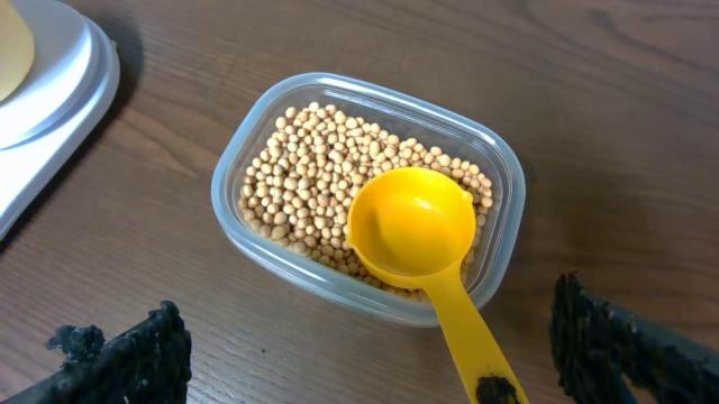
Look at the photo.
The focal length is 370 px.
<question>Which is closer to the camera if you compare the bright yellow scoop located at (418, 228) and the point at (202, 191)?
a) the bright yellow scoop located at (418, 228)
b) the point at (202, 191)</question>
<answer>a)</answer>
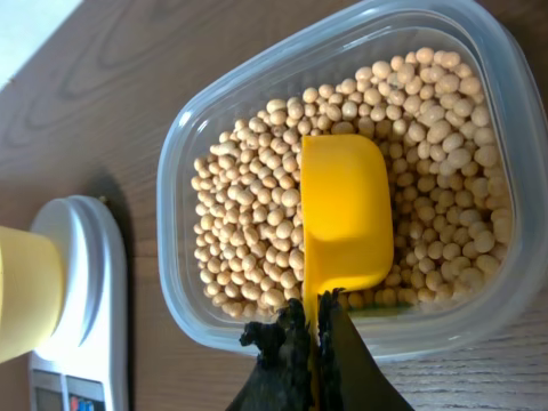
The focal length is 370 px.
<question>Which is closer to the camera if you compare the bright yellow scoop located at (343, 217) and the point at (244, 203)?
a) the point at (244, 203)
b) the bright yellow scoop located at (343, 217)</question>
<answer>b)</answer>
